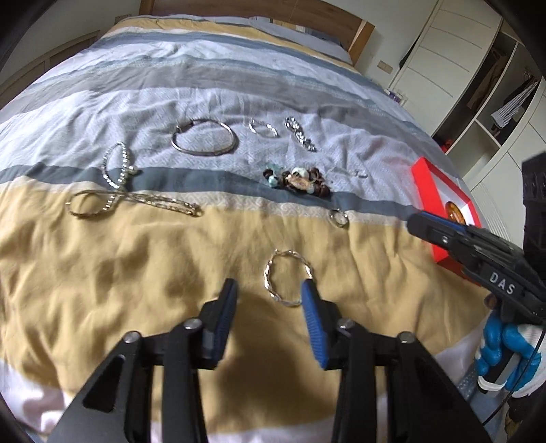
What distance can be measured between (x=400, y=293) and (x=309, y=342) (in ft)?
0.380

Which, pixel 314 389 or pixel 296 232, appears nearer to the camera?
pixel 314 389

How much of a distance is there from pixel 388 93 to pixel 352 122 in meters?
1.645

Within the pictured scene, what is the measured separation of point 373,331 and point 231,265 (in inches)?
4.77

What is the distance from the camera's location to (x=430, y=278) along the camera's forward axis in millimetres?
182

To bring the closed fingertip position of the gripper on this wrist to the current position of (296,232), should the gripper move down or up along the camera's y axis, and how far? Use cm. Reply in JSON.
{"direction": "up", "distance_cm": 3.2}

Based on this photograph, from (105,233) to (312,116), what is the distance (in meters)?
0.320

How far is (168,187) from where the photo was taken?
0.497 feet

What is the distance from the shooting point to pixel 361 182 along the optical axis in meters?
0.236

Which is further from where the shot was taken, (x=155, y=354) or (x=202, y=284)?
(x=202, y=284)

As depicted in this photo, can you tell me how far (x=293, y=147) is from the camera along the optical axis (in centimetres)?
23.7

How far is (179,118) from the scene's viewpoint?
20.2 centimetres

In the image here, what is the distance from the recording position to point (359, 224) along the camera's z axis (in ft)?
0.641

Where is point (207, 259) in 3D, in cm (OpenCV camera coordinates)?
(-4.0, 1.9, 13.0)

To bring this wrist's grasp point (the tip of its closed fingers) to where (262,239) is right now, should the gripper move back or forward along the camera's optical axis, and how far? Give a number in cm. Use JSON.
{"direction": "forward", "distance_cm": 2.2}

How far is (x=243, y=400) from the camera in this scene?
88 millimetres

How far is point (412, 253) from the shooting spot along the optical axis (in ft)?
0.660

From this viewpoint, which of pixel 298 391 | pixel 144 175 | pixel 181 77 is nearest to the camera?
pixel 298 391

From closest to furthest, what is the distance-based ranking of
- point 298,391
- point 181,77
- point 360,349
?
point 360,349
point 298,391
point 181,77

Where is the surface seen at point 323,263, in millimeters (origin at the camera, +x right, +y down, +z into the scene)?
(42, 27, 160)

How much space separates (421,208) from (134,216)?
0.350m

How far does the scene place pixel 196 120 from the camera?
0.683 ft

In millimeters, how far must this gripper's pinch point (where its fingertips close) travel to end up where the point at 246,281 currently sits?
15

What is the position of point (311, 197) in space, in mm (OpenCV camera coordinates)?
(39, -30, 195)

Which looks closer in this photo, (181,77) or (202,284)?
(202,284)

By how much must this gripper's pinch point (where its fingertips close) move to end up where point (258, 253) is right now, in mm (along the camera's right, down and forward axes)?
(-8, -18, 14)

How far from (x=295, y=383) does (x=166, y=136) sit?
0.777 ft
